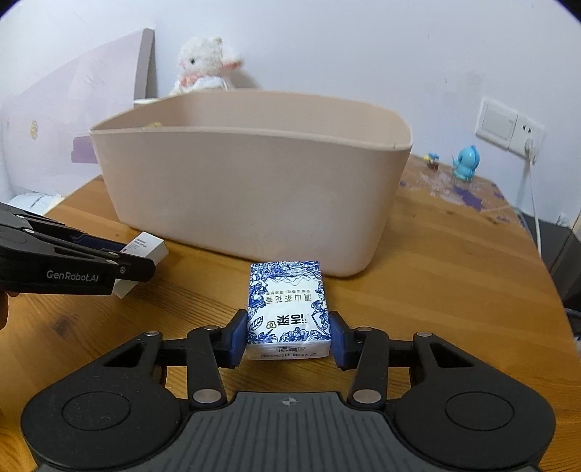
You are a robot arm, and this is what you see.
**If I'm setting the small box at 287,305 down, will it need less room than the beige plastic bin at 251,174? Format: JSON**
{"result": "yes"}

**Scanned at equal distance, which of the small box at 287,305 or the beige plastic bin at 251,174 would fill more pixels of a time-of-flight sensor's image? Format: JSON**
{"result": "the beige plastic bin"}

